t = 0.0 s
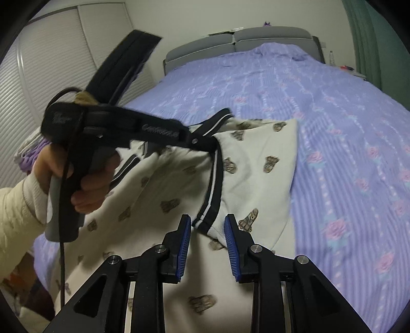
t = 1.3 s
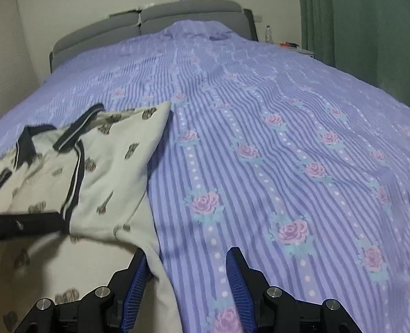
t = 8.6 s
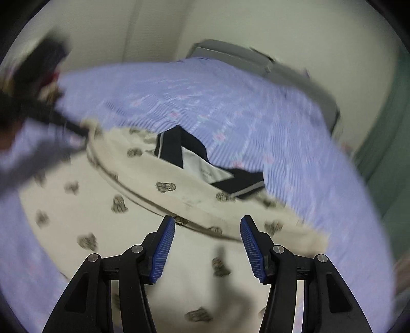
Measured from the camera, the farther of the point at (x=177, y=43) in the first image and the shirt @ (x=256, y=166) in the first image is the point at (x=177, y=43) in the first image.
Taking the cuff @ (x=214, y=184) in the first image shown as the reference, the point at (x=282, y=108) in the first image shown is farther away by 7.4 cm.
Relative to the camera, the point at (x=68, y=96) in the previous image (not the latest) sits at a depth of 39.3 cm.
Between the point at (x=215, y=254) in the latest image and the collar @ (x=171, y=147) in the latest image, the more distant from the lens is the collar @ (x=171, y=147) in the latest image.
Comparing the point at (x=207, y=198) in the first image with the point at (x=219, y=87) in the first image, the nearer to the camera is the point at (x=207, y=198) in the first image.
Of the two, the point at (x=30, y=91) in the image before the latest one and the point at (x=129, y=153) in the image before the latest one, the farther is the point at (x=30, y=91) in the image before the latest one.
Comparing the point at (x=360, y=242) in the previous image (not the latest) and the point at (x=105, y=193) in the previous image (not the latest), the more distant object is the point at (x=105, y=193) in the previous image (not the latest).
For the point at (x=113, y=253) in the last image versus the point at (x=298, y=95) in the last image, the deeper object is the point at (x=298, y=95) in the last image.
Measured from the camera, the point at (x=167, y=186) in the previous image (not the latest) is 15.4 cm away.
